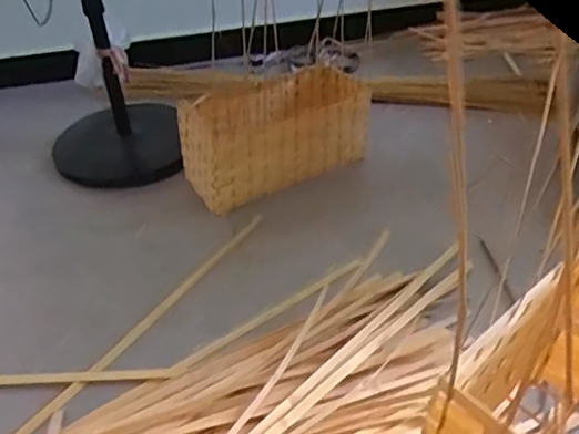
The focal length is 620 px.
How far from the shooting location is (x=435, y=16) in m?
2.154

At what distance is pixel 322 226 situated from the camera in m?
1.374

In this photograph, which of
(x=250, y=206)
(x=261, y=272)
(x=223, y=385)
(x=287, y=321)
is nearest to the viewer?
(x=223, y=385)

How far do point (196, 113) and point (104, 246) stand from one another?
14.16 inches

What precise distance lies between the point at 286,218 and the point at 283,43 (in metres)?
0.881

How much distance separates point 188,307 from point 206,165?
319 mm

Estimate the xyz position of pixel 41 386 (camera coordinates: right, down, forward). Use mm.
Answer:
(-447, 307, 1116)

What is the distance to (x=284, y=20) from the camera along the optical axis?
6.691 feet

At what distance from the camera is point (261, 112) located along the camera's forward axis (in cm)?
147.3

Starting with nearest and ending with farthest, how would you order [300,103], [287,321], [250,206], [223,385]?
[223,385]
[287,321]
[250,206]
[300,103]

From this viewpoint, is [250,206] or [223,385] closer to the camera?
[223,385]

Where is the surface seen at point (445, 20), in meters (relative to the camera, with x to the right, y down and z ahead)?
(0.544, -0.687, 2.158)

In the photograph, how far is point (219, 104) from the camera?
4.729 feet

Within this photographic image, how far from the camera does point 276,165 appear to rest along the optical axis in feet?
4.628

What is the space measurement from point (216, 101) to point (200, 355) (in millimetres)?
613

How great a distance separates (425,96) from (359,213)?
84.6cm

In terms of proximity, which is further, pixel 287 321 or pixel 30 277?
pixel 30 277

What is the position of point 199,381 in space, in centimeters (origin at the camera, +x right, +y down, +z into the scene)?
(-15.1, 27.4, 103.0)

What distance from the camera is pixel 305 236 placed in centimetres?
135.8

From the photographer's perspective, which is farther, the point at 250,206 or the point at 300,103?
the point at 300,103

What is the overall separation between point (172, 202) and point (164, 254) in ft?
0.424

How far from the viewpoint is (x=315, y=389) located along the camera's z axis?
3.151ft

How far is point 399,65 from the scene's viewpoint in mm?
2067
